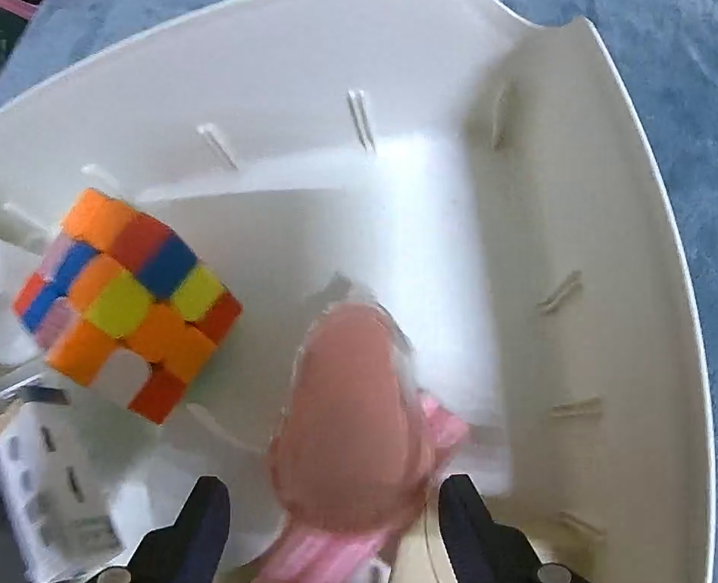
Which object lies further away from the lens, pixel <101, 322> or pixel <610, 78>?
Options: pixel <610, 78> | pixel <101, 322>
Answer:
pixel <101, 322>
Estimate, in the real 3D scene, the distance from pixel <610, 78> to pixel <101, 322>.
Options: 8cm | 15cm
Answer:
15cm
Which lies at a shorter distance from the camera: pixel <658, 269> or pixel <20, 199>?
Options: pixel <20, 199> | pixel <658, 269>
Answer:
pixel <658, 269>
